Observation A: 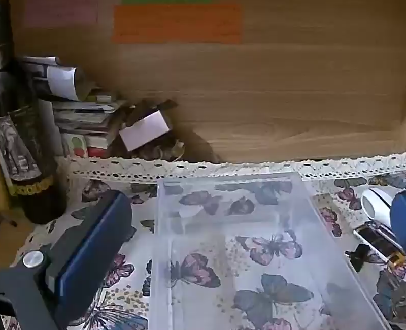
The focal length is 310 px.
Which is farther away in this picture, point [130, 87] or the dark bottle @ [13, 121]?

point [130, 87]

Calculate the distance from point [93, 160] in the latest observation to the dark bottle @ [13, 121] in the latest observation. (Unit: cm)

13.8

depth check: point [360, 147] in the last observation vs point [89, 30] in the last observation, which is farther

point [360, 147] in the last observation

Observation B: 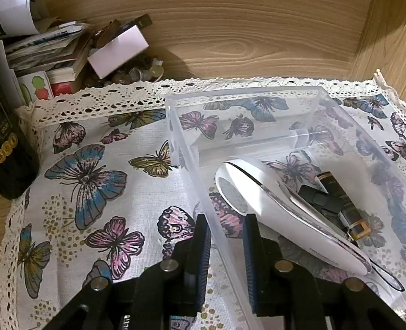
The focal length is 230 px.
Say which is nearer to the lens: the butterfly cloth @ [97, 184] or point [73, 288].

point [73, 288]

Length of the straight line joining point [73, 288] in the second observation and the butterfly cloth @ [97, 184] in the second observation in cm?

10.1

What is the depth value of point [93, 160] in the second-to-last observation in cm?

43.8

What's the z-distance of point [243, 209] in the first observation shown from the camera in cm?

42.0

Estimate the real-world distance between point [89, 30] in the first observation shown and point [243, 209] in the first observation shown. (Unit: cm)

36.5

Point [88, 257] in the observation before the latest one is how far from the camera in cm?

8.0

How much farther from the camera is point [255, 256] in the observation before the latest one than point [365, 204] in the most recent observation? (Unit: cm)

14.4

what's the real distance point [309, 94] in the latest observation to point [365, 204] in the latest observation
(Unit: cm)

13.4

